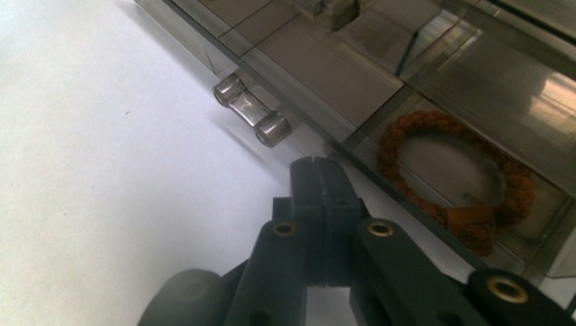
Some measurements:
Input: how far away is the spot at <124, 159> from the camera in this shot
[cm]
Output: 12.8 centimetres.
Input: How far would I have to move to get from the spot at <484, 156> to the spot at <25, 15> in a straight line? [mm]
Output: 241 millimetres.
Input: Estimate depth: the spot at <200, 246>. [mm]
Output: 112 millimetres.
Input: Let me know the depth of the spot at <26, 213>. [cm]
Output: 12.0 centimetres.
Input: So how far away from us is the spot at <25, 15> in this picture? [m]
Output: 0.167 metres.
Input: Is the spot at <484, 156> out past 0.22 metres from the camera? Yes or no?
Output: No.
